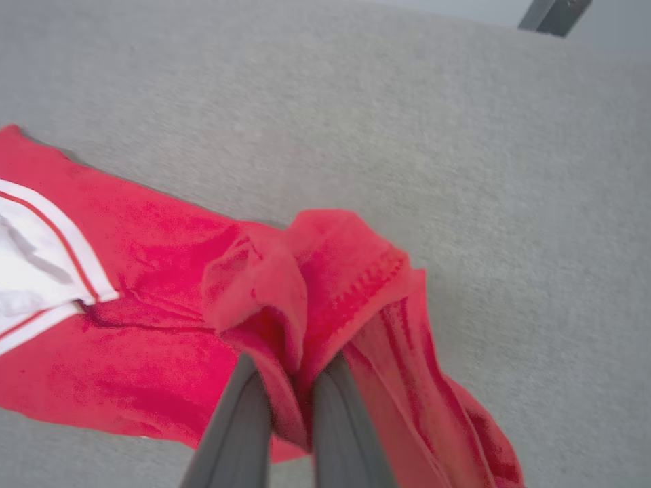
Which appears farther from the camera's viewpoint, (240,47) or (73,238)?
(240,47)

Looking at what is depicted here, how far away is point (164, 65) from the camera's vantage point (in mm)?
266

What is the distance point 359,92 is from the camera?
0.264 m

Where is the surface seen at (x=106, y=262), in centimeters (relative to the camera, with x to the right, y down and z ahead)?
(-14.5, 1.3, 20.6)

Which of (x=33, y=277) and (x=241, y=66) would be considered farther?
(x=241, y=66)

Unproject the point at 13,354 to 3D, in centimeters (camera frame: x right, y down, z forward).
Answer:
(-21.0, 7.6, 19.9)

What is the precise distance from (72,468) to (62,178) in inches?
7.92

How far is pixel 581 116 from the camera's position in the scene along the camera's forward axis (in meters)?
0.268

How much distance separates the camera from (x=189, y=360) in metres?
0.197

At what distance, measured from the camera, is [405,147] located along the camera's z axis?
0.251m

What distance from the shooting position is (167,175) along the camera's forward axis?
236 millimetres

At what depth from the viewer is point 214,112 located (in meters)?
0.253

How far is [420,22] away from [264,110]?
0.518 feet

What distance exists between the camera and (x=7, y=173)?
21.8cm

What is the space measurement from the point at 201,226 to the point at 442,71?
0.733 feet

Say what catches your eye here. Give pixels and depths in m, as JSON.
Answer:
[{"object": "garment", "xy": [147, 271], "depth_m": 0.206}, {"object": "cushion", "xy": [533, 204], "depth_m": 0.243}]

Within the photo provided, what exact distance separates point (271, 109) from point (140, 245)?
0.141 meters
